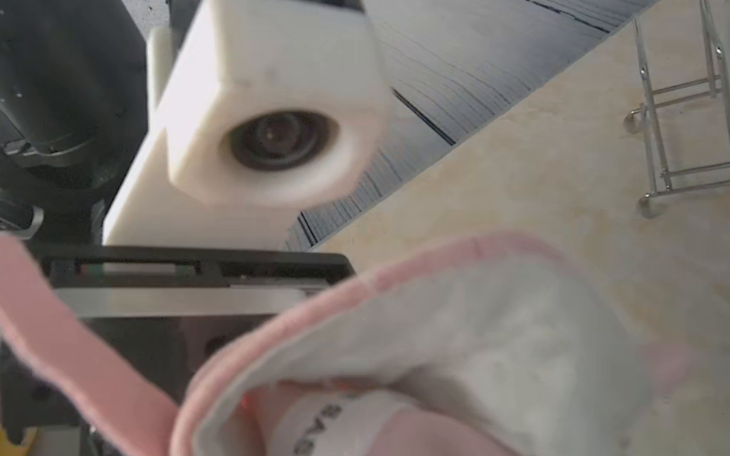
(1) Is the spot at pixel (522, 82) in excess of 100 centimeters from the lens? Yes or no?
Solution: No
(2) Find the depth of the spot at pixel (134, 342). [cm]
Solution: 10.5 centimeters
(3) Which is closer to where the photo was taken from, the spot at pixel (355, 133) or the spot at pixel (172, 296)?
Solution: The spot at pixel (355, 133)
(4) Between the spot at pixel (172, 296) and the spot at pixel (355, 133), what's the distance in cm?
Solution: 6.0 centimeters
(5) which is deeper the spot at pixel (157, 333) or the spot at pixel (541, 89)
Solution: The spot at pixel (541, 89)
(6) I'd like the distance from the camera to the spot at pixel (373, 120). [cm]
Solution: 8.9 centimeters
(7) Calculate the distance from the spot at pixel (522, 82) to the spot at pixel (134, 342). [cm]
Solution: 68.5 centimeters
